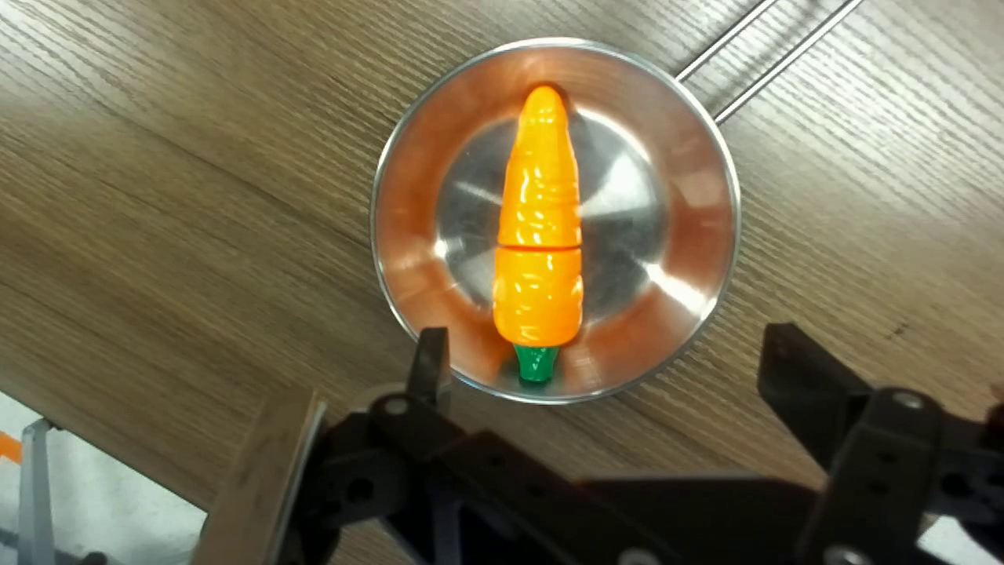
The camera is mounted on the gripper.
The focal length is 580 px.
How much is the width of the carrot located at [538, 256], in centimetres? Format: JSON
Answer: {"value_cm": 2.9}
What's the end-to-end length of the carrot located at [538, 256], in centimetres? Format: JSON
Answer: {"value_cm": 10.9}
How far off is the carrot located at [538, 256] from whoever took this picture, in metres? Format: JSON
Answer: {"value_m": 0.201}
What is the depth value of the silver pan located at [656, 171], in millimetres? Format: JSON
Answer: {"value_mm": 225}
